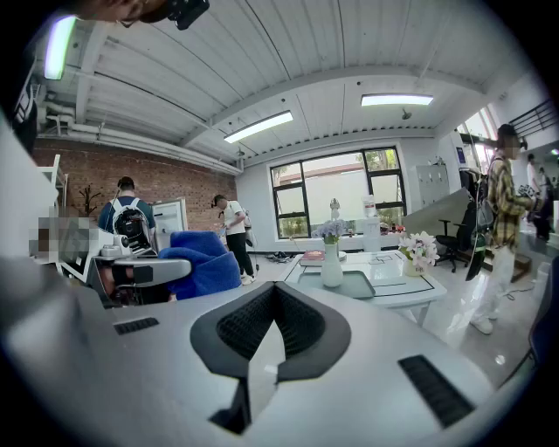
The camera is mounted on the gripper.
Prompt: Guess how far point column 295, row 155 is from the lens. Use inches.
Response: 129.7 inches

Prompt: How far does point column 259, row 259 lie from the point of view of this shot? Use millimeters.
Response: 3413 millimeters

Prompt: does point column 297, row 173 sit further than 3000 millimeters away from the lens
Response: Yes

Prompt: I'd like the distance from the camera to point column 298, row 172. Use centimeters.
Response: 357.8 centimeters

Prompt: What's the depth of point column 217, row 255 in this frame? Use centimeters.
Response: 18.5 centimeters

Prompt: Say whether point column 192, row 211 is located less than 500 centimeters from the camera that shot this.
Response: Yes

